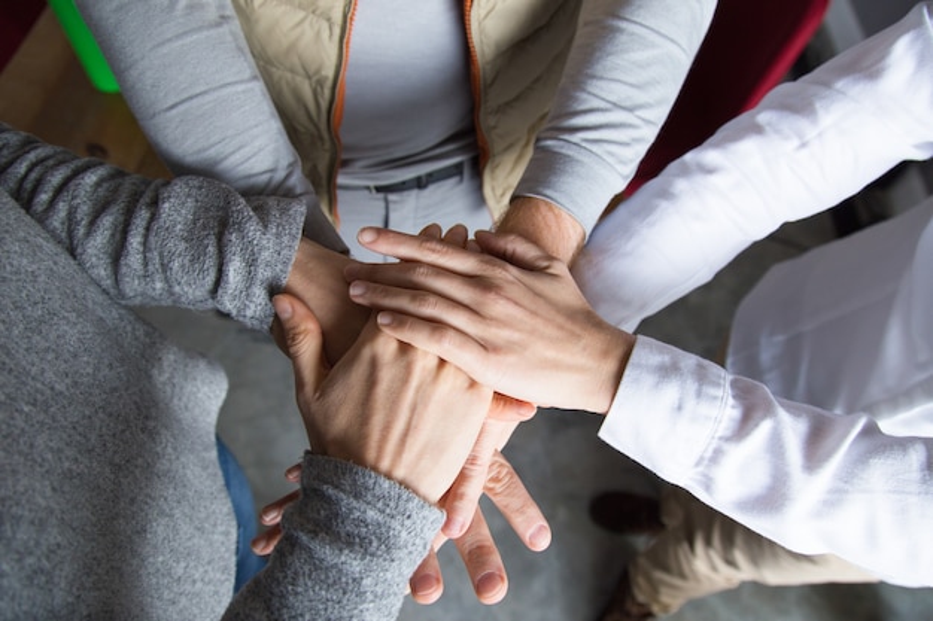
Q: How far is the dark shoe at (626, 513) from me, looking through this camera in centimetres? A rough figure will do.
A: approx. 115 cm
